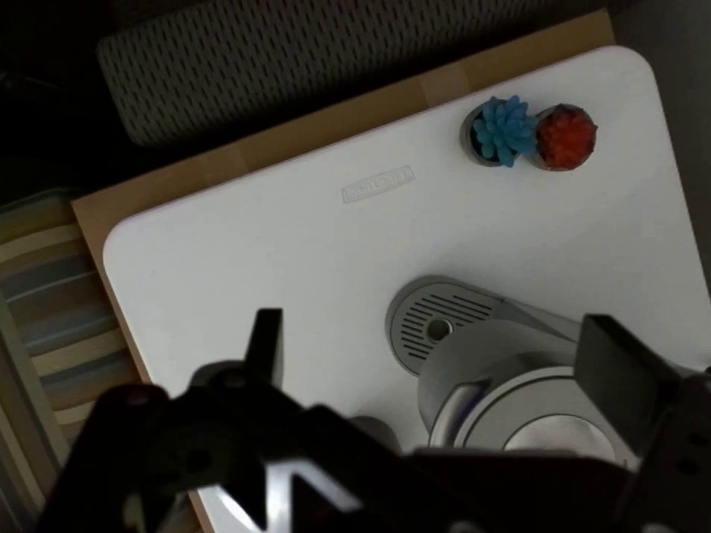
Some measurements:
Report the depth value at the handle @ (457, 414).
31.1 cm
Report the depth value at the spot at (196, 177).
59.1 cm
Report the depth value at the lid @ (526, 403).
29.5 cm
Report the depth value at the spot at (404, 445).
61.3 cm
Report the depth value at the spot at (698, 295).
60.9 cm
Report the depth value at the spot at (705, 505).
7.5 cm
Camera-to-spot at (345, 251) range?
57.4 cm
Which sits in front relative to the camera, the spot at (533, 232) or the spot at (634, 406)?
The spot at (634, 406)
